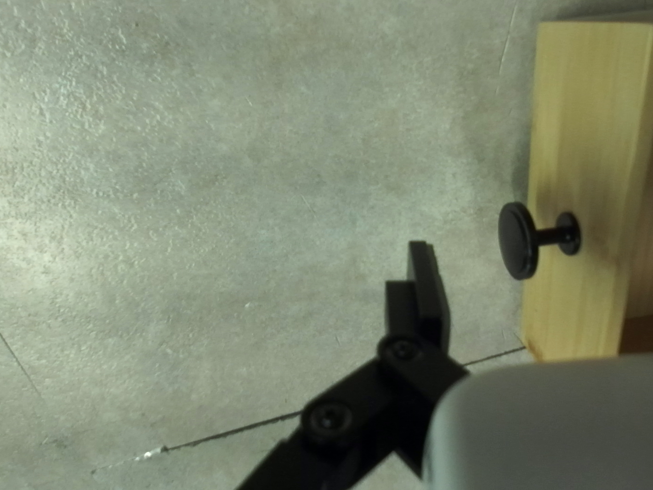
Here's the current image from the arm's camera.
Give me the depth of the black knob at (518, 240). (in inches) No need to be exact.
7 inches
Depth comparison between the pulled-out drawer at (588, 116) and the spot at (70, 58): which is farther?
the spot at (70, 58)
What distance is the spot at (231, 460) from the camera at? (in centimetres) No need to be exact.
28 centimetres
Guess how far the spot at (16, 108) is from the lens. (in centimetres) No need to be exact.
19 centimetres
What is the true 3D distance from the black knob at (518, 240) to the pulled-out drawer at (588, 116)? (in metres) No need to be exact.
0.05 metres
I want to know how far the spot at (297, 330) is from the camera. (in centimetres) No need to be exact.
25 centimetres
